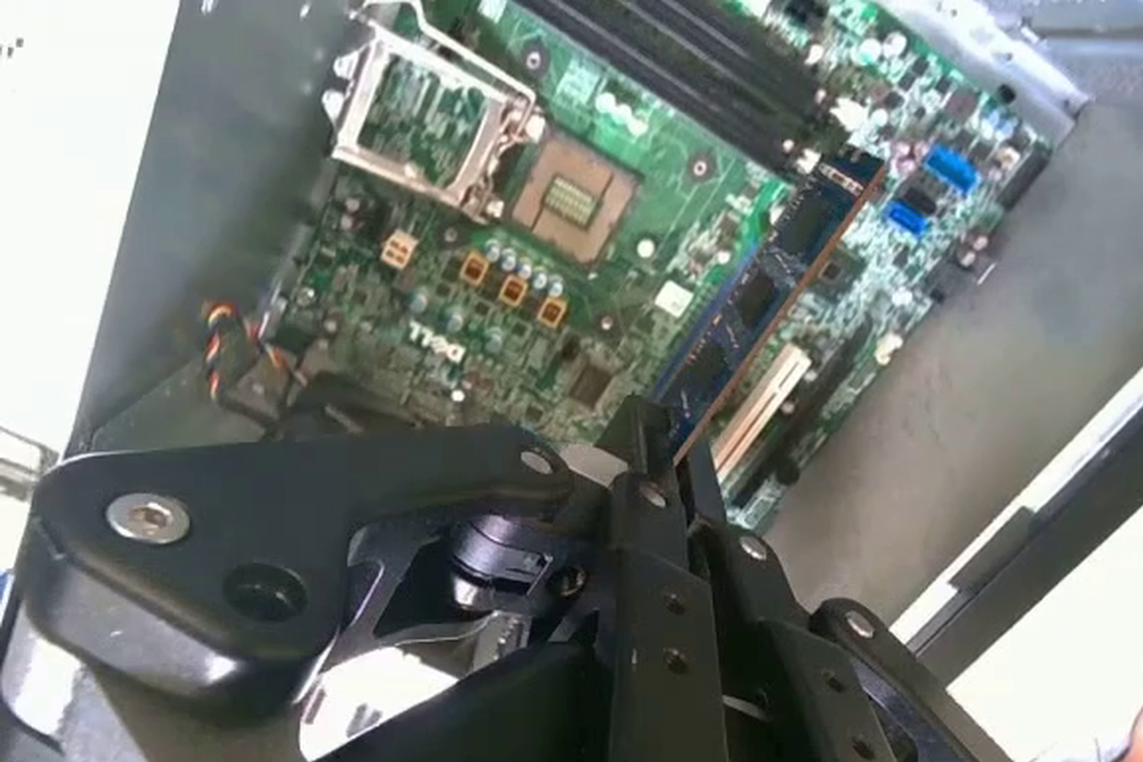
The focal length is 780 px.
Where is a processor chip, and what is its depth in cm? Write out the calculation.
Location: (573, 202)
Edges: (546, 241), (598, 155)
Apparent span = √((598 - 546)² + (241 - 155)²) = 100 px
True span ≈ 4.0 cm
Distance from the camera = focal length × true span / apparent span = 780 × 4.0 / 100 = 31.2 cm
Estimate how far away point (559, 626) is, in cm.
10.7
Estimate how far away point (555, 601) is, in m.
0.112
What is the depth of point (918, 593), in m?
0.275
